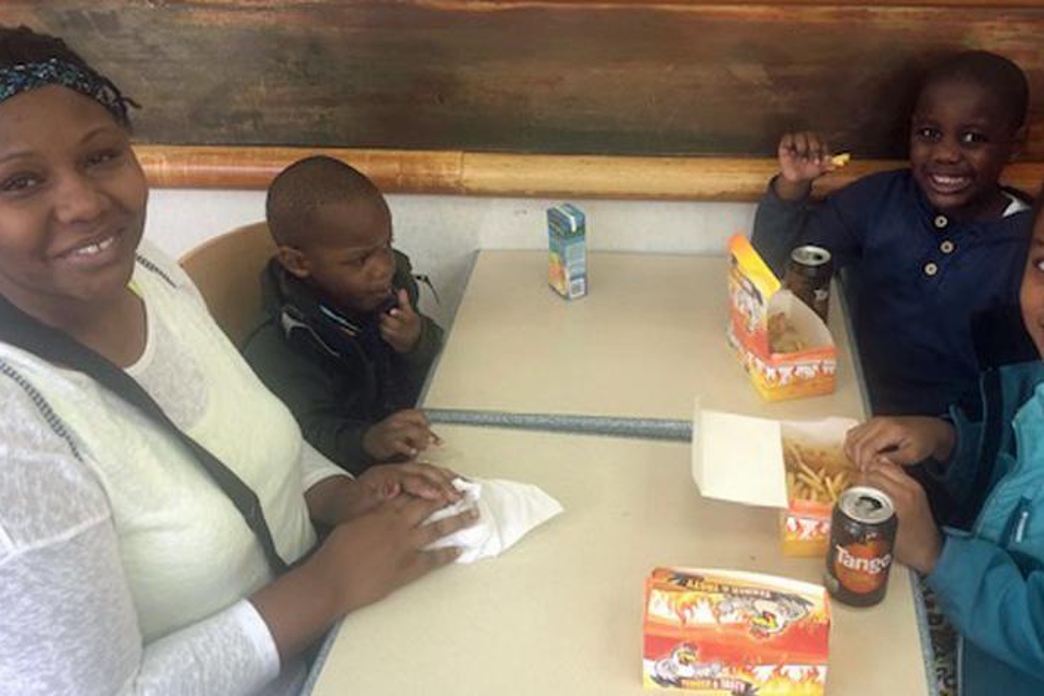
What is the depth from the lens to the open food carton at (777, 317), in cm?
155.7
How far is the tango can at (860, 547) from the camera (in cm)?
114.5
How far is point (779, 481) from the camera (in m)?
1.34
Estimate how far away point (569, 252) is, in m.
1.84
